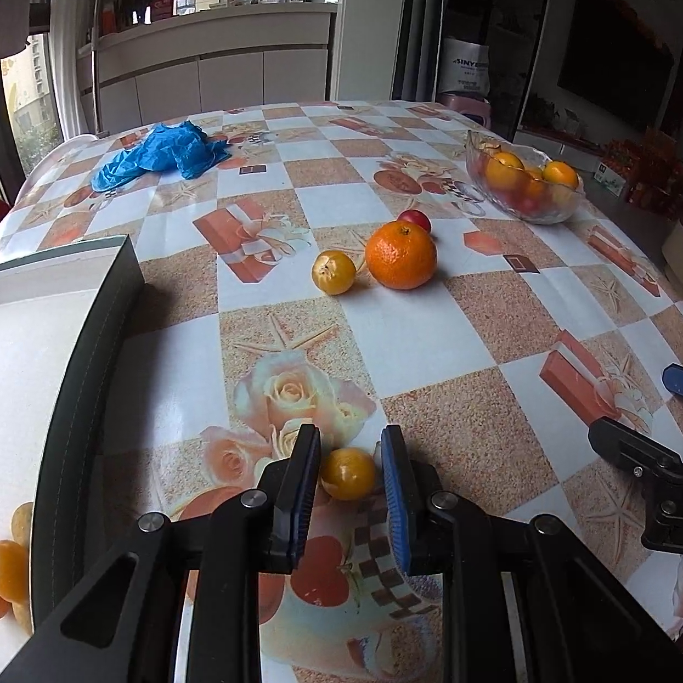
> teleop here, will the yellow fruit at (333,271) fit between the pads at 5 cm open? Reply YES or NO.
YES
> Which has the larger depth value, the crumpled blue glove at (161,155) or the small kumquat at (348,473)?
the crumpled blue glove
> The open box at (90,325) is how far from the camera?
11.6 cm
